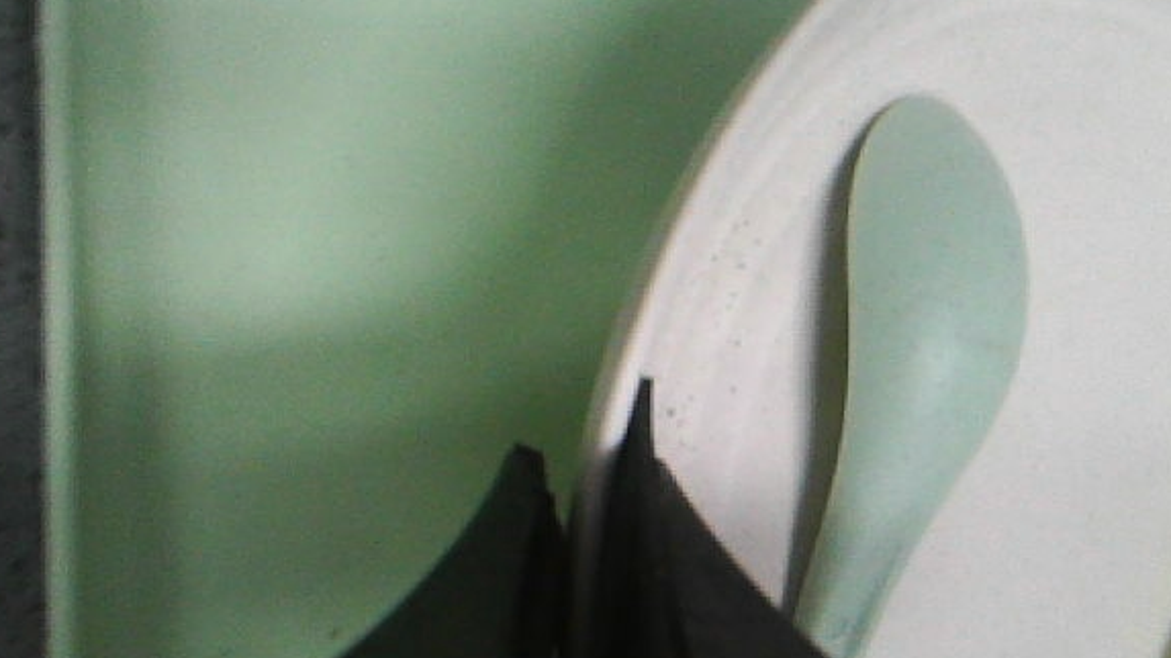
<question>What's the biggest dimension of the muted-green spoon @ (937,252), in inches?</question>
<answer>3.4 inches</answer>
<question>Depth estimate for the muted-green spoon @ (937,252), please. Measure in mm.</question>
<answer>185 millimetres</answer>
